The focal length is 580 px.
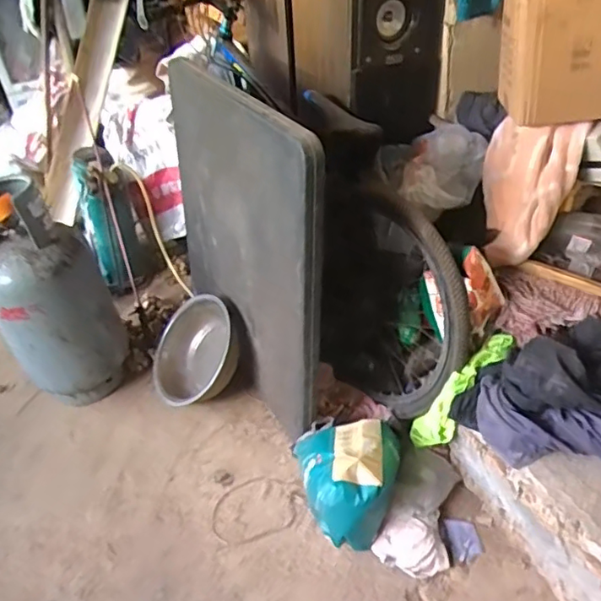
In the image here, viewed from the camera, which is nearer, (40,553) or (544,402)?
(544,402)

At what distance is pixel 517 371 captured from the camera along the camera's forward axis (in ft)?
4.04

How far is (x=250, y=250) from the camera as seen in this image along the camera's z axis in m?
1.51

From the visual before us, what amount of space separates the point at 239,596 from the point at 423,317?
0.79 metres

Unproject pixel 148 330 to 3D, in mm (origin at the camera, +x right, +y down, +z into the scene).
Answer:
(-541, 106, 2056)

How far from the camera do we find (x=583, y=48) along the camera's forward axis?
49.62 inches

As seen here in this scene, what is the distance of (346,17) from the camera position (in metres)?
1.42

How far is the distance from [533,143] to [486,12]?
0.38 metres

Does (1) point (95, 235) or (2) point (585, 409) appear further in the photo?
(1) point (95, 235)

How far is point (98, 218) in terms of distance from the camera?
2.20 meters

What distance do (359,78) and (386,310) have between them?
0.62 metres

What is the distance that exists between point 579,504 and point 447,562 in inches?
12.44

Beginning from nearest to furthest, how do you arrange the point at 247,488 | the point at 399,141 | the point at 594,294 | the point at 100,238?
the point at 594,294
the point at 247,488
the point at 399,141
the point at 100,238

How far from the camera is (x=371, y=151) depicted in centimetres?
157.3

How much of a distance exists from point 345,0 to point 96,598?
1517mm

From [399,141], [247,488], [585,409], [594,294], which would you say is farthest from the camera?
[399,141]

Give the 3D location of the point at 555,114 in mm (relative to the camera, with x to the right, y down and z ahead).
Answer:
(589, -429, 1336)

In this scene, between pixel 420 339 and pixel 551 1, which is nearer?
pixel 551 1

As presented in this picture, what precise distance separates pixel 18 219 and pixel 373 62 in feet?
3.46

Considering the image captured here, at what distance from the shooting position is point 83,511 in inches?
59.77

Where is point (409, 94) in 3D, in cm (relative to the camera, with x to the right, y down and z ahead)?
(30.2, -56.7, 159.7)

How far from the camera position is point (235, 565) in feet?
4.42

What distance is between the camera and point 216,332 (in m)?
1.87
